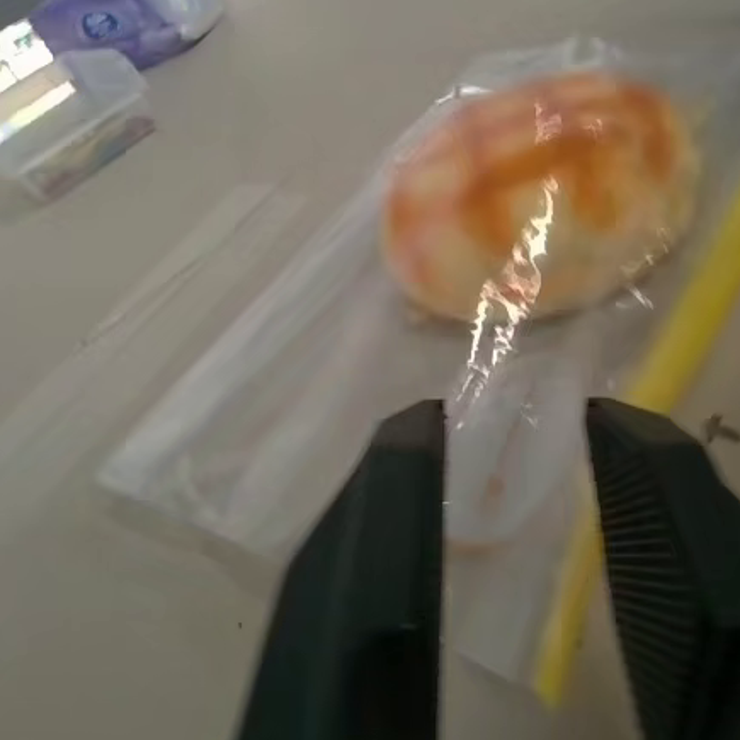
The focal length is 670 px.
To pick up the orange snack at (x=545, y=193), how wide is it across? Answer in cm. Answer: That'd be about 8.8 centimetres.
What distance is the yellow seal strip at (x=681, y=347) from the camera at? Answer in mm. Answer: Close to 140 millimetres.
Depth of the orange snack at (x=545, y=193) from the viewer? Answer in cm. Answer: Looks like 16.6 centimetres.
